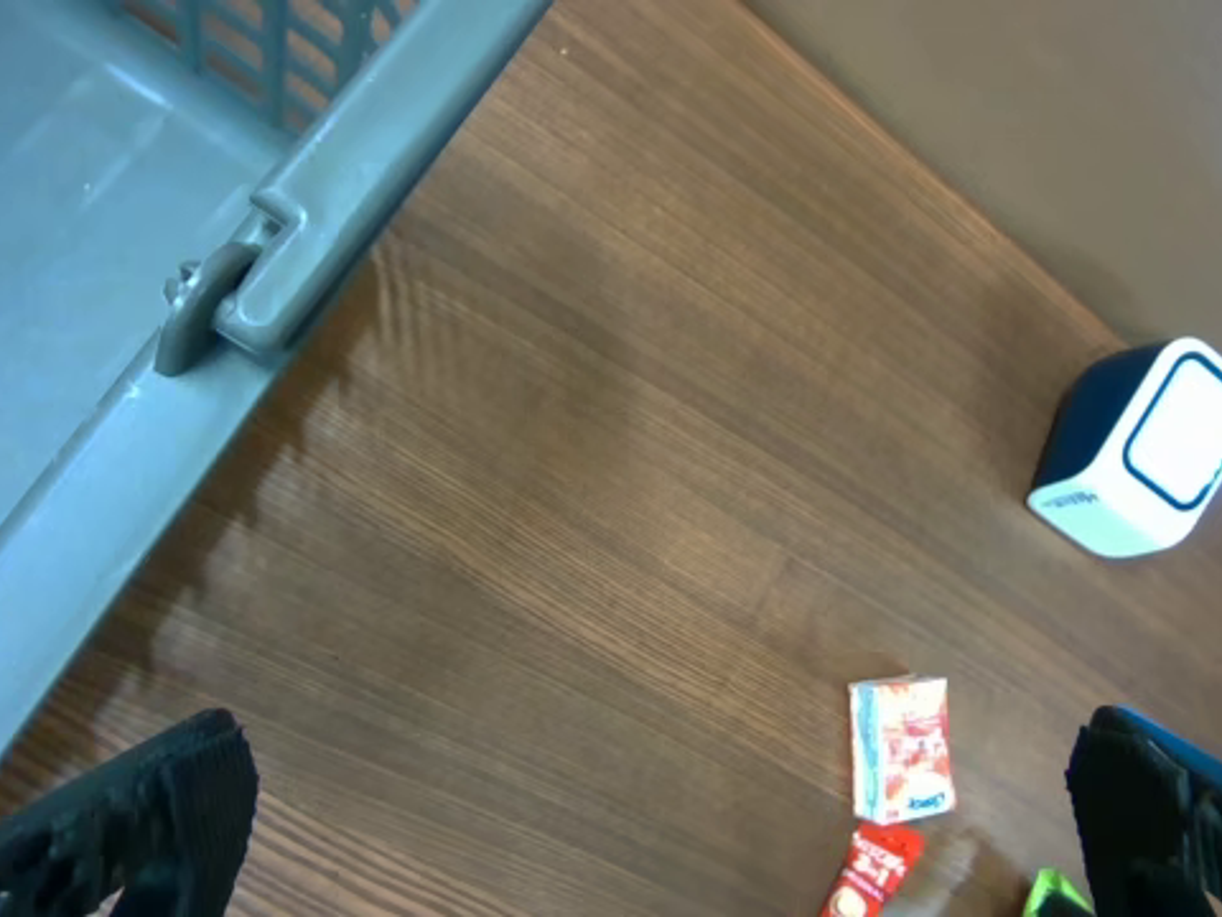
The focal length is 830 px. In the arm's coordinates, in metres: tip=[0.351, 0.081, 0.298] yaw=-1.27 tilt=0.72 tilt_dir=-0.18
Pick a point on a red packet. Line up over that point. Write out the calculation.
Red packet: at (887, 844)
Spot straight below the gripper: (407, 640)
Error right in the image ~ 0.257 m
Error up in the image ~ -0.110 m
Image right, in the arm's axes = (cos(yaw), sin(yaw)) = (cos(-1.27), sin(-1.27)) = (0.296, -0.955)
Image up, in the arm's axes = (-sin(yaw), cos(yaw)) = (0.955, 0.296)
Move = error right * image right + error up * image up = 0.257 * (0.296, -0.955) + (-0.110) * (0.955, 0.296) = (-0.029, -0.278) m
Target = tip + move = (0.351, 0.081) + (-0.029, -0.278) = (0.322, -0.197) m
Length of the move = sqrt((-0.029)**2 + (-0.278)**2) = 0.280 m
Already lined up (within 0.02 m)? 0.280 >= 0.02, so no
